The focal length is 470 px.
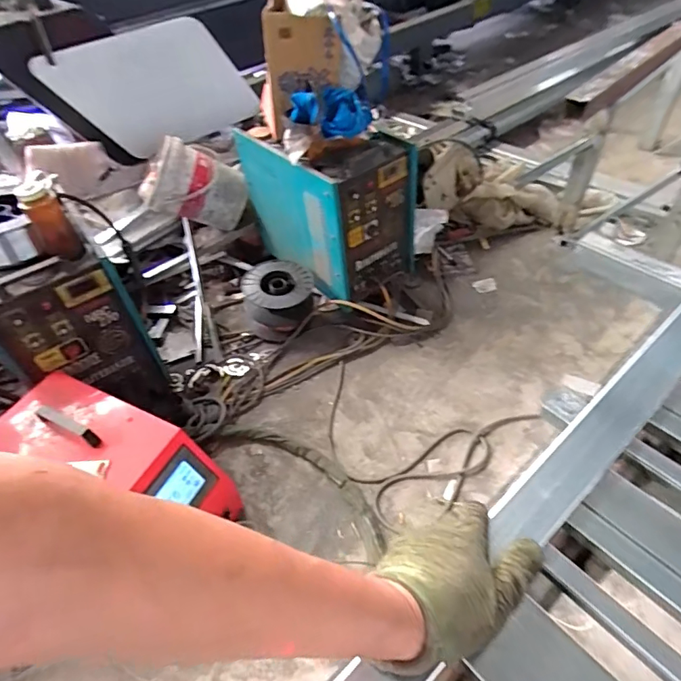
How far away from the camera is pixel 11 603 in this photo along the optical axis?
0.199 m

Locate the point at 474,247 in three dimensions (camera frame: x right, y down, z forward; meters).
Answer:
(0.607, -0.421, 2.125)

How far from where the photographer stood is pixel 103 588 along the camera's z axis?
22.0cm

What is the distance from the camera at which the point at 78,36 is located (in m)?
1.731

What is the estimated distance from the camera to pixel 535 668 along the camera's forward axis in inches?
15.59

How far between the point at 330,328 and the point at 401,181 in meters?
0.607

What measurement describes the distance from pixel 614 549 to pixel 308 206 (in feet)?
4.591

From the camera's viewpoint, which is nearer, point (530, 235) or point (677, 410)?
point (677, 410)

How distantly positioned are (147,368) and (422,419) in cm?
95.5

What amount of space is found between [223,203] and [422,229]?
84.7cm

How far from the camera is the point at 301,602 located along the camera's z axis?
29.0 centimetres

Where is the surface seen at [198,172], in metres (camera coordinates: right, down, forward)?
(-0.584, -0.687, 1.927)

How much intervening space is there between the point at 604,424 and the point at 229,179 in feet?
5.715

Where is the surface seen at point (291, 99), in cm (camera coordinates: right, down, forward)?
(-14.8, -72.9, 142.1)

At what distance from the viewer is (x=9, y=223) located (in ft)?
4.053

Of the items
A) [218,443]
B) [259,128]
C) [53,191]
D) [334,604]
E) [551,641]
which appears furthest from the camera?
[259,128]

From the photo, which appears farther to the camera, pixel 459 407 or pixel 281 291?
pixel 281 291

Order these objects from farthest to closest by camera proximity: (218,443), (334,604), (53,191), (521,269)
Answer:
(521,269), (218,443), (53,191), (334,604)

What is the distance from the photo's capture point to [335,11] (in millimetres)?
1351

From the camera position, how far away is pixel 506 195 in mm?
2162

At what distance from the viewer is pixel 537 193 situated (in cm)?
214.1

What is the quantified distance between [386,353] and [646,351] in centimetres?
122.2
